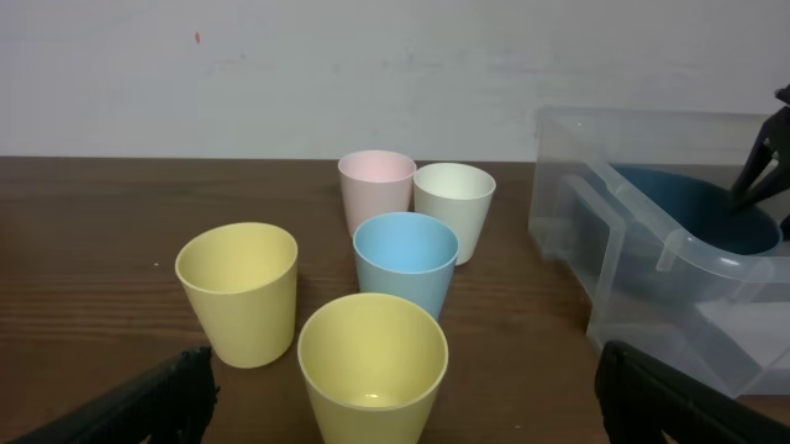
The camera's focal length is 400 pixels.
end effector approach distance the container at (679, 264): 0.131 m.
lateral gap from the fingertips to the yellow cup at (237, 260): Left 0.118 m.
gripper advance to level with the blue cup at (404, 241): 0.211 m.
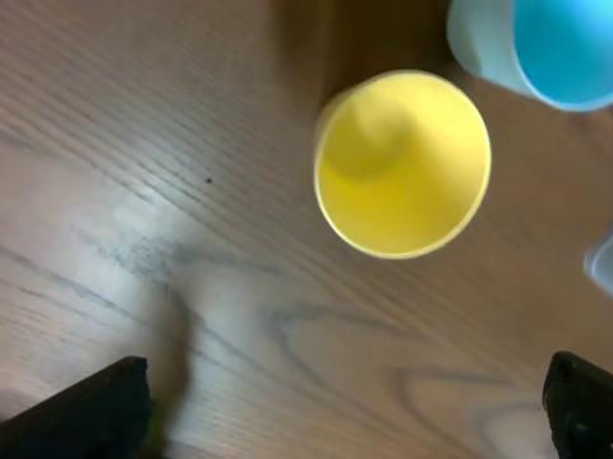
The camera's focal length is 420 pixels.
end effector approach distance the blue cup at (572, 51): 0.150 m.
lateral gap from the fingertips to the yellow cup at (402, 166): Right 0.038 m.
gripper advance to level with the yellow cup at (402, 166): 0.160 m.
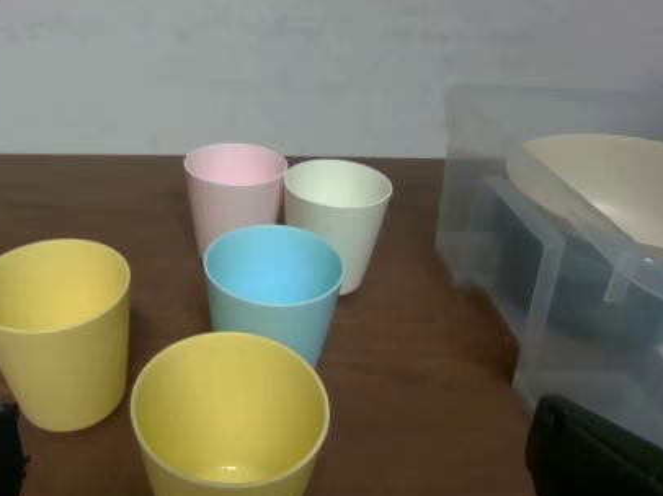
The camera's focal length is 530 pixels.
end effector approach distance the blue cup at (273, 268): 0.211 m.
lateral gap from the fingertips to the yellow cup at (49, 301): Left 0.120 m.
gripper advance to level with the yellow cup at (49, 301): 0.178 m.
